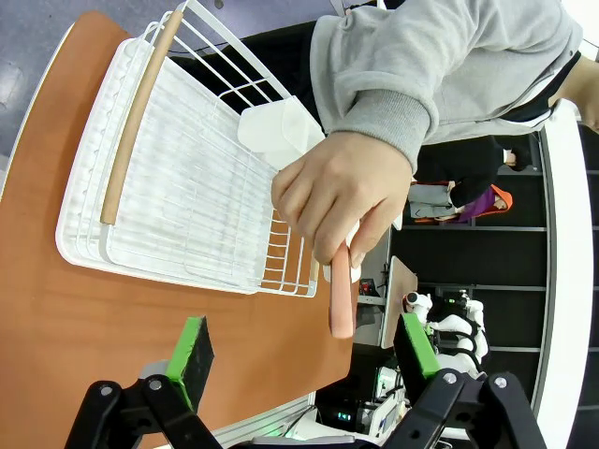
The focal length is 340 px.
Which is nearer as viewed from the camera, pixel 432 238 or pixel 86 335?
pixel 86 335

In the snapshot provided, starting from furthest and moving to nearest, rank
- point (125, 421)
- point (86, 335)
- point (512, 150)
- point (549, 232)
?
point (549, 232) > point (512, 150) > point (86, 335) > point (125, 421)

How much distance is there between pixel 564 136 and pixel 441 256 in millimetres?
2926

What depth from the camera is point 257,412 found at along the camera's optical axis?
67.8 cm

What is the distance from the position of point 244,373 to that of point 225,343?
0.10 metres

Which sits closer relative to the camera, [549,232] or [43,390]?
[43,390]

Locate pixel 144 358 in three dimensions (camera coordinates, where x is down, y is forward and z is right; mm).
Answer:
(184, 426, -220)

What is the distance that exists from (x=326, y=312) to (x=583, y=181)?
17.069 feet

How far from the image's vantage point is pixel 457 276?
4604 millimetres

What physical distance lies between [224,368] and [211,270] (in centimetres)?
19.1

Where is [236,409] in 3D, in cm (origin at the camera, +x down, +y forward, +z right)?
(36.2, 61.0, -12.6)

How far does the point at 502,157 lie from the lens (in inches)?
83.14

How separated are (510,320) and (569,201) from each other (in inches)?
78.57

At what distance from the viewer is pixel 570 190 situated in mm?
3919

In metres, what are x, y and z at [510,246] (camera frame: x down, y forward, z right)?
(0.248, 4.316, 3.105)

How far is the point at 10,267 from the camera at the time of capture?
0.26 metres

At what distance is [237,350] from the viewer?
2.029ft

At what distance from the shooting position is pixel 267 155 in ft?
1.98

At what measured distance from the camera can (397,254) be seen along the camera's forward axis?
16.770 feet

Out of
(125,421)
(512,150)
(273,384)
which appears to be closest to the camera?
(125,421)

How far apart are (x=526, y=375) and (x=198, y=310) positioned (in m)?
5.04

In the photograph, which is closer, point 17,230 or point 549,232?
point 17,230

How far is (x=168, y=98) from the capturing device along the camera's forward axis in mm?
459
